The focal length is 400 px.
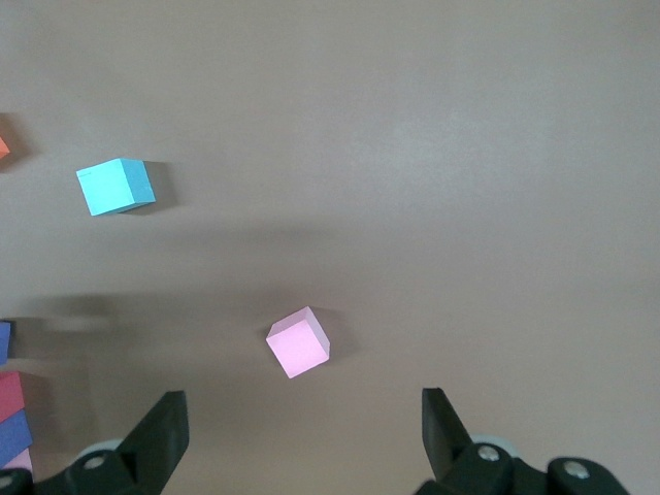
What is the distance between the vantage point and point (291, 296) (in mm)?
569

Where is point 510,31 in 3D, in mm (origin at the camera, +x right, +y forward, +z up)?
(228, 505, 278)

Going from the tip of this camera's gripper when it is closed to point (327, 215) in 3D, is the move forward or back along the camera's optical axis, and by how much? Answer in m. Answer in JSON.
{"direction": "forward", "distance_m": 0.387}

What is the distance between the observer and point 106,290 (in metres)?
0.581

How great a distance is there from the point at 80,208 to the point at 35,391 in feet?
0.974

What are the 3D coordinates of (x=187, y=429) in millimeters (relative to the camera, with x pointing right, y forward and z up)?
(-57, 156, -71)

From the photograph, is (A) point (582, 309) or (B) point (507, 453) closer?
(B) point (507, 453)

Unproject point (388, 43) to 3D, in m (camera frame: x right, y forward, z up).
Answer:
(0.072, 0.515, 0.267)

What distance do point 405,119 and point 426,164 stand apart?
0.066 meters

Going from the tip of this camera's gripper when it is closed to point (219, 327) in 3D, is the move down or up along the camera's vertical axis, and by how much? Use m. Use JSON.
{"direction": "down", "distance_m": 0.054}

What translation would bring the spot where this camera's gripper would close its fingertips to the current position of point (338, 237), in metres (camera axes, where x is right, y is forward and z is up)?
(0.019, 0.390, 0.076)

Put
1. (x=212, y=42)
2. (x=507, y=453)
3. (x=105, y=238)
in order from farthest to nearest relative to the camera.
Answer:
(x=105, y=238) → (x=212, y=42) → (x=507, y=453)

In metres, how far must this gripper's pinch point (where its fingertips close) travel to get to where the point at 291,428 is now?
0.485

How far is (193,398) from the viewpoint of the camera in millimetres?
599

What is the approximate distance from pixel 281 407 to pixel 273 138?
390 millimetres

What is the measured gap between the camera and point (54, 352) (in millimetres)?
599

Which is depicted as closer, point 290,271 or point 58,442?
point 290,271

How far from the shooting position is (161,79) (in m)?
0.536

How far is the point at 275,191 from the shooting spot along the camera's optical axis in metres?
0.549

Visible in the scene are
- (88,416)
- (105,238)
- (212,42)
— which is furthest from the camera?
(88,416)

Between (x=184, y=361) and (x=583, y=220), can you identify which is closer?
(x=583, y=220)

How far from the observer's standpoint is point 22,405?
1.981ft

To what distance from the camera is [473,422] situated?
58.2cm

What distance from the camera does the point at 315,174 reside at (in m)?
0.544

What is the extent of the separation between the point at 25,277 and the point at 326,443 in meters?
0.511

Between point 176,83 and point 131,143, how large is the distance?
0.105m

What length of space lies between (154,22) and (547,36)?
20.17 inches
